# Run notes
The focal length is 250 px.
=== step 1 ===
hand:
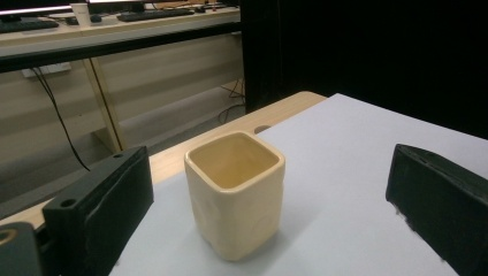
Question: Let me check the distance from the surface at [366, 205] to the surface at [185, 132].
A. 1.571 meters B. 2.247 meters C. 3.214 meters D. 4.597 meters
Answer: A.

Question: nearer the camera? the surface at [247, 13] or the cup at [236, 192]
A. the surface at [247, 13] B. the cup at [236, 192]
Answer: B.

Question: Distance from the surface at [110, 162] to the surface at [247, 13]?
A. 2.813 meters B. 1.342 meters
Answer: B.

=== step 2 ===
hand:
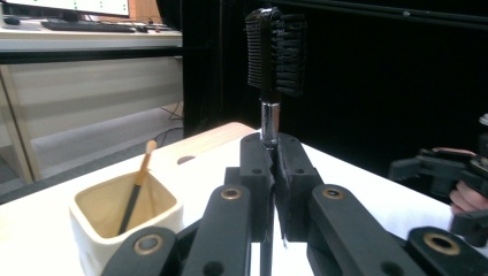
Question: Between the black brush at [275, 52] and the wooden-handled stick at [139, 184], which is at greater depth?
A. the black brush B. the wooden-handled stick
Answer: B.

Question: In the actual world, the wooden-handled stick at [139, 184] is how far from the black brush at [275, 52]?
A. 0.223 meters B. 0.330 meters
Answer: A.

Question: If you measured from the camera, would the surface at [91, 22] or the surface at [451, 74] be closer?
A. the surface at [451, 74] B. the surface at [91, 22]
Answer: A.

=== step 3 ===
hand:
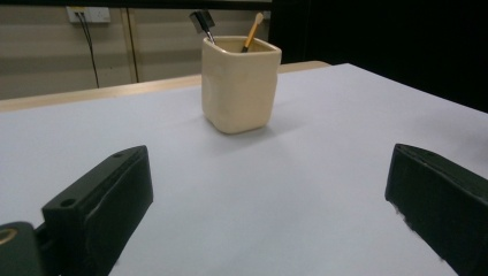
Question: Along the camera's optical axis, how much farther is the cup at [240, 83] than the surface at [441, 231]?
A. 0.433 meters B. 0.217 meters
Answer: B.

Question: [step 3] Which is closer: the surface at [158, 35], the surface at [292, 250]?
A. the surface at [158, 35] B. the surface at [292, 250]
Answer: B.

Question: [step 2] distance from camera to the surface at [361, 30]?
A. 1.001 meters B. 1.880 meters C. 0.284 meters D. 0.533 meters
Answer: A.

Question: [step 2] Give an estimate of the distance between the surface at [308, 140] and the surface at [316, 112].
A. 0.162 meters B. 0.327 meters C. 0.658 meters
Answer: A.

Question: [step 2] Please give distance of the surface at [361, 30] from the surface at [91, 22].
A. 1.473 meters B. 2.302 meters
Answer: A.

